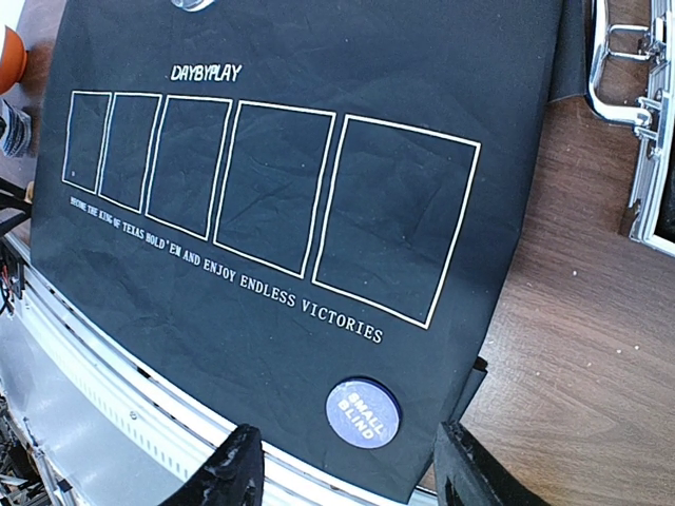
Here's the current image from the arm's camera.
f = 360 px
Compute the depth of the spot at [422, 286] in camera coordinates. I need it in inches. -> 7.0 inches
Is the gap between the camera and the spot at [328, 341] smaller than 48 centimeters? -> Yep
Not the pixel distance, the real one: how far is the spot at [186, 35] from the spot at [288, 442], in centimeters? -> 30.8 centimeters
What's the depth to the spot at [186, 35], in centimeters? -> 21.9 centimeters
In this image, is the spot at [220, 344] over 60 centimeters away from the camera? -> Nope
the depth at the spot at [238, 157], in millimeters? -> 212 millimeters
